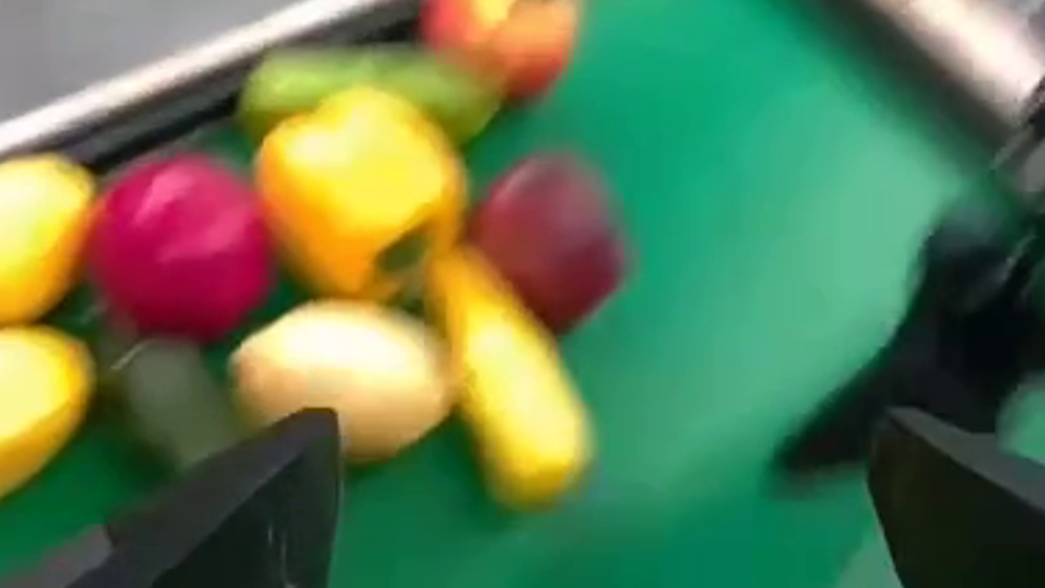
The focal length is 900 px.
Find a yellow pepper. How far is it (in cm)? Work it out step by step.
Position in the image: (361, 184)
Edges: (320, 103), (405, 272)
Size in the image = √((405 - 320)² + (272 - 103)²) = 189 px
Real size ≈ 7.8 cm
Depth = focal length × real size / size in the image = 900 × 7.8 / 189 = 37.1 cm
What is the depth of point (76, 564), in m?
0.067
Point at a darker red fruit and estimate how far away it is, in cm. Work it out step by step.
Position in the image: (547, 237)
Edges: (504, 173), (608, 292)
Size in the image = √((608 - 504)² + (292 - 173)²) = 158 px
Real size ≈ 7.0 cm
Depth = focal length × real size / size in the image = 900 × 7.0 / 158 = 39.9 cm
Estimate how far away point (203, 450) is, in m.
0.316
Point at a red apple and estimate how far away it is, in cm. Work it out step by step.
Position in the image: (181, 242)
Edges: (180, 153), (180, 336)
Size in the image = 336 - 153 = 183 px
Real size ≈ 7.1 cm
Depth = focal length × real size / size in the image = 900 × 7.1 / 183 = 34.9 cm
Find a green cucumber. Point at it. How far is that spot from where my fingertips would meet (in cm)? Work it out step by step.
Where the fingertips would meet: pixel (618, 456), depth ≈ 11.0 cm
Green cucumber: pixel (297, 79), depth ≈ 40.6 cm
Forward = object depth - fingertip depth = 40.6 - 11.0 = 29.6 cm
Right of the fingertips ≈ -11.8 cm
Down from the fingertips ≈ -11.9 cm
Distance = √(forward² + right² + down²) = √(29.6² + (-11.8)² + (-11.9)²) = 34.0 cm
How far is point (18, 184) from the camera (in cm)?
32.7
